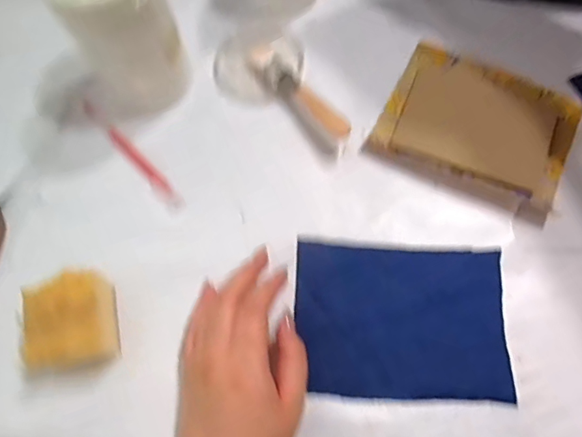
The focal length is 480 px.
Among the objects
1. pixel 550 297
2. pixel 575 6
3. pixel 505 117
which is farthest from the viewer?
pixel 575 6

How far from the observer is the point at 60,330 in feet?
1.173

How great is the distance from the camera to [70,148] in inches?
17.82

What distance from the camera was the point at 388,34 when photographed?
1.541ft

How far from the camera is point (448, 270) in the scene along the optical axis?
40.6 cm

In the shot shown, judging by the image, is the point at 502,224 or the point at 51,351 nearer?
the point at 51,351

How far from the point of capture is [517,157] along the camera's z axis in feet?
1.398

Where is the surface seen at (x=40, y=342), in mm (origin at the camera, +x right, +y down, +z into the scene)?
(-181, 90, 354)

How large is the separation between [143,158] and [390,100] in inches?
9.43

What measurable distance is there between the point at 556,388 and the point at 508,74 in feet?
0.933

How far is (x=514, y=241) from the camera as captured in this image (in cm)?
40.7

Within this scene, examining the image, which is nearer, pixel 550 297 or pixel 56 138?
pixel 550 297

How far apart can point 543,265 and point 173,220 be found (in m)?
0.324

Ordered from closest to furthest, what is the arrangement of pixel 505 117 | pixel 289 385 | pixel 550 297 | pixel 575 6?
pixel 289 385 < pixel 550 297 < pixel 505 117 < pixel 575 6

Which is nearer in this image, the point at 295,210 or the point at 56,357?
the point at 56,357

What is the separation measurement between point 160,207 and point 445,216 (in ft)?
0.834

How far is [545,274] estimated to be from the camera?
39.8cm

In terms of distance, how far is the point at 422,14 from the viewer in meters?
0.474

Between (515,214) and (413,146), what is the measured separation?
0.357 ft

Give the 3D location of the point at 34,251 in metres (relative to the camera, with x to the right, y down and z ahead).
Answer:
(-0.218, 0.028, 0.415)

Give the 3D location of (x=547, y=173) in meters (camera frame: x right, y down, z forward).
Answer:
(0.234, -0.041, 0.424)

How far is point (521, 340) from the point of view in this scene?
0.384 meters

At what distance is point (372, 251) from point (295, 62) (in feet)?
0.667
